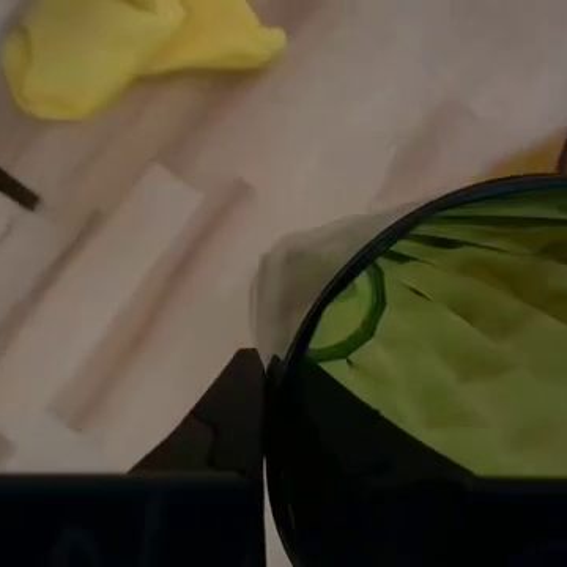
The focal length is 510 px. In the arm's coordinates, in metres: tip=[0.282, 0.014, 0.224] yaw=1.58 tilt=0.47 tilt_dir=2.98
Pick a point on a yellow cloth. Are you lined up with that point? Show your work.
Yellow cloth: pixel (88, 44)
Going straight down, the gripper lands at: (210, 358)
Error right in the picture ≈ -0.077 m
Error up in the picture ≈ 0.192 m
Picture right, in the arm's axes = (cos(yaw), sin(yaw)) = (cos(1.58), sin(1.58)) = (-0.009, 1.000)
Picture up, in the arm's axes = (-sin(yaw), cos(yaw)) = (-1.000, -0.009)
Move = error right × picture right + error up × picture up = -0.077 × (-0.009, 1.000) + 0.192 × (-1.000, -0.009) = (-0.191, -0.079) m
New position = tip + move = (0.282, 0.014) + (-0.191, -0.079) = (0.091, -0.065) m
Length of the move = √((-0.191)² + (-0.079)²) = 0.207 m
Lined up (within 0.02 m)? 0.207 ≥ 0.02, so no
